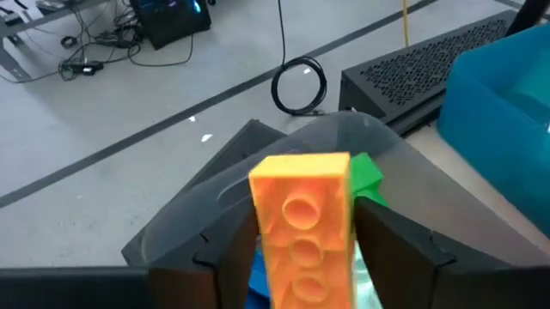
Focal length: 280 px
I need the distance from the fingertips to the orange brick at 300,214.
1.7cm
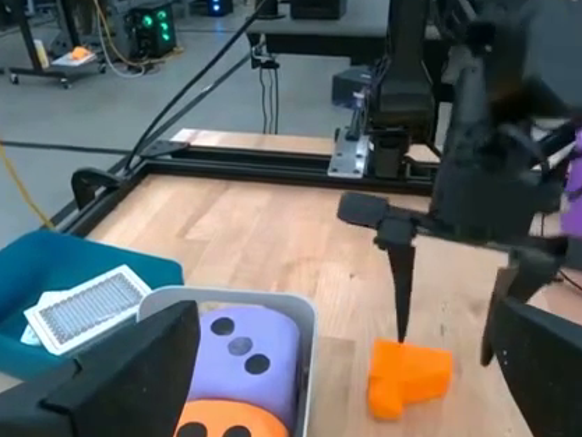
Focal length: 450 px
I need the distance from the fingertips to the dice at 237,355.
20.7cm
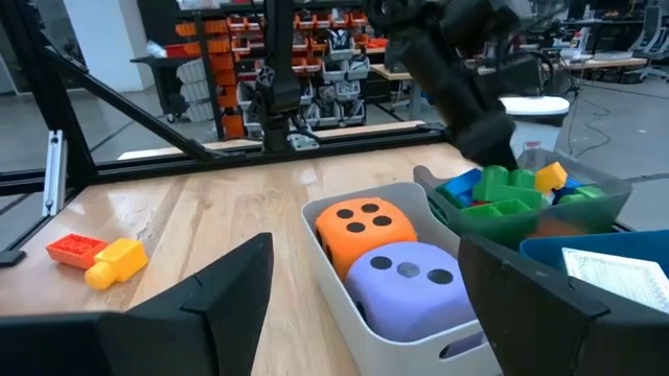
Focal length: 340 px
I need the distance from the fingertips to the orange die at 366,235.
18.3cm
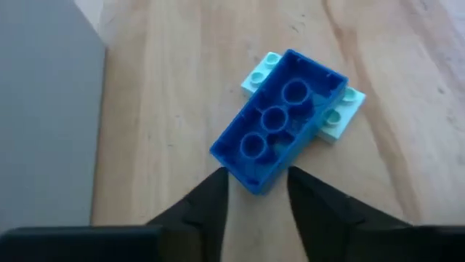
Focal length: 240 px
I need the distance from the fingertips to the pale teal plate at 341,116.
5.4cm
